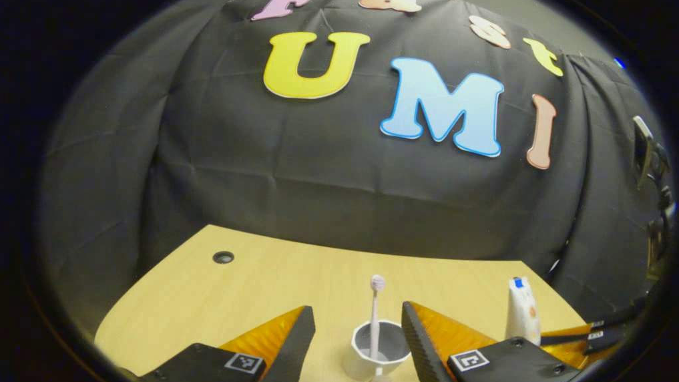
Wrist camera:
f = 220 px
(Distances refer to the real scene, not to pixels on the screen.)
[request] What's the length of the vector from pixel (x=502, y=240) to pixel (x=463, y=129)?
[reply] 18.7 in
[request] Between pixel (x=410, y=329) and pixel (x=193, y=326), how far is it?
[reply] 14.0 in
[request] Work out which of pixel (x=502, y=240) and pixel (x=410, y=329) is closer to the camera.
[reply] pixel (x=410, y=329)
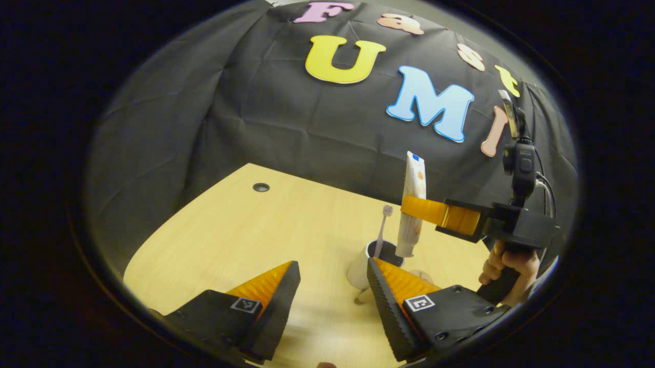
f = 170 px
[request] What's the length of the vector from pixel (x=205, y=260) to pixel (x=393, y=273)?
[reply] 12.7 in
[request] Between pixel (x=280, y=72) and pixel (x=231, y=113), how far is it?
[reply] 12.8 in
[request] Work out which of pixel (x=413, y=290) and pixel (x=212, y=152) is closer to the camera.
[reply] pixel (x=413, y=290)
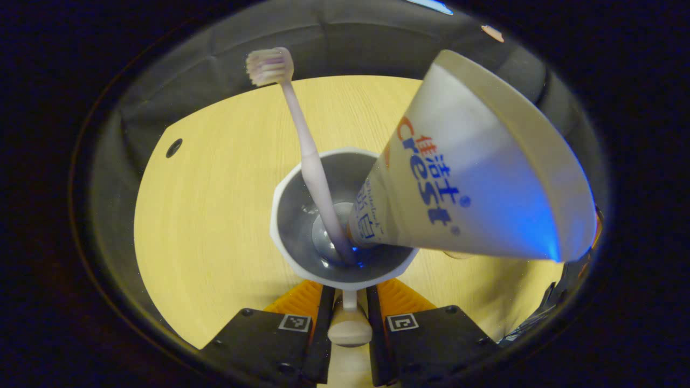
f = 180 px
[request] What's the length of the vector from pixel (x=434, y=296) to pixel (x=228, y=241)?
[reply] 9.2 in
[request] Between pixel (x=264, y=242) and pixel (x=253, y=228), how far is it?
[reply] 0.9 in
[request] Work out which of pixel (x=228, y=241) and pixel (x=409, y=161) is closer to the camera.
[reply] pixel (x=409, y=161)
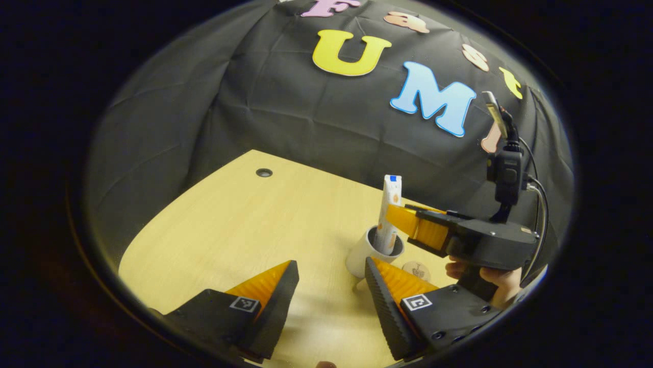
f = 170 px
[request] What's the length of the vector from pixel (x=370, y=173) to pixel (x=351, y=177)?
[reply] 3.4 in
[request] Between pixel (x=304, y=174) and pixel (x=242, y=225), how far is it?
[reply] 12.2 in
[request] Work out which of pixel (x=231, y=243) and pixel (x=304, y=174) is closer to the camera.
[reply] pixel (x=231, y=243)
